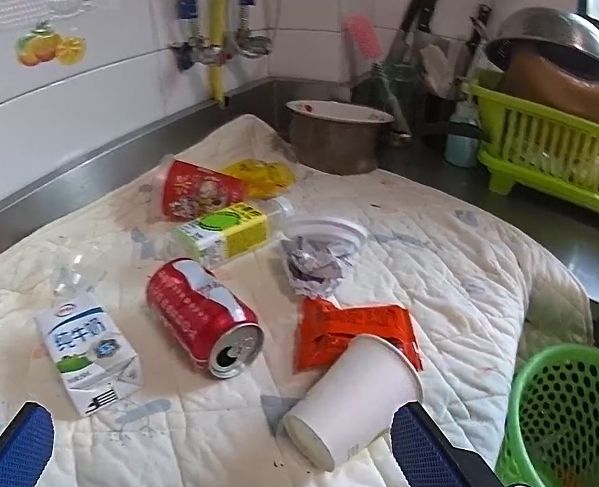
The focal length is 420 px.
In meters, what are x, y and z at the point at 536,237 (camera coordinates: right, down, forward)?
(0.366, -0.018, 0.577)

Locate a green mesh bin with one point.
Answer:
(591, 427)

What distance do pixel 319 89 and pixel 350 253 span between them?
19.48 inches

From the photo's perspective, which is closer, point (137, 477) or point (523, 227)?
point (137, 477)

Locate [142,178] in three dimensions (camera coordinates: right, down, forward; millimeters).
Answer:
(-217, -94, 563)

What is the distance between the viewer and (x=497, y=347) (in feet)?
1.250

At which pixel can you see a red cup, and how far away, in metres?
(198,187), 0.522 metres

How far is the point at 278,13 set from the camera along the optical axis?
0.769 meters

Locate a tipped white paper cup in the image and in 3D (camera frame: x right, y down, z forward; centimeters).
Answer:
(350,400), at (3.6, 10.3, 26.7)

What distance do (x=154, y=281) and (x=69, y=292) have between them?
5.58 inches

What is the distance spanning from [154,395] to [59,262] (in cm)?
22.7

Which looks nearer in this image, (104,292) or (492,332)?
(492,332)

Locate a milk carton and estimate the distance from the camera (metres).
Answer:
(90,352), 0.304 metres

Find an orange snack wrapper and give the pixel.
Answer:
(345, 327)

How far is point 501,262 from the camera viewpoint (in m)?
0.489

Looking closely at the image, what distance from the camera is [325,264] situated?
392mm

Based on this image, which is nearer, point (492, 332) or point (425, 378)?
point (425, 378)

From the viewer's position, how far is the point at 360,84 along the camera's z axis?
803 millimetres

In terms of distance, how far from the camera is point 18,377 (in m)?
0.317

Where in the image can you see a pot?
(332, 135)

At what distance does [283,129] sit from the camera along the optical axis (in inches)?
34.82

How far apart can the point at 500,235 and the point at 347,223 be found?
26.5cm

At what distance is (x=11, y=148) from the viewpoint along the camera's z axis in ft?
1.277
